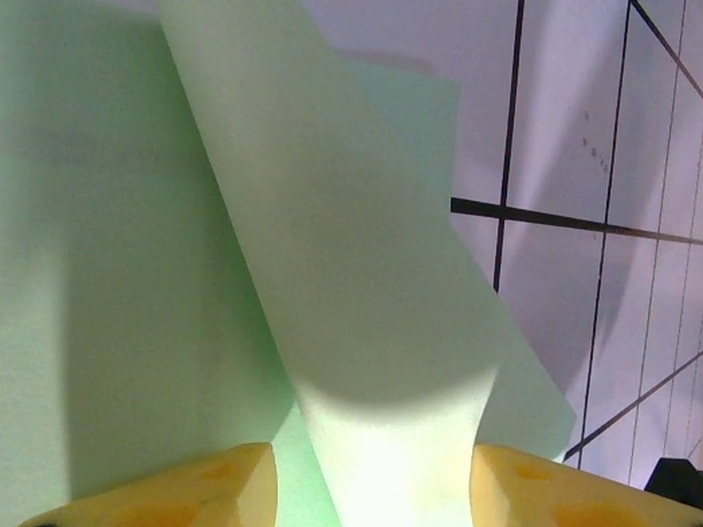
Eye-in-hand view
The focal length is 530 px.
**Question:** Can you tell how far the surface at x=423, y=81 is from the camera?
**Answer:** About 12.5 cm from the camera.

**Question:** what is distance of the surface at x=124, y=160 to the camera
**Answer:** That's 7.5 cm.

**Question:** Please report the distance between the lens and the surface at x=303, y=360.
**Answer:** Somewhere near 9.3 cm.

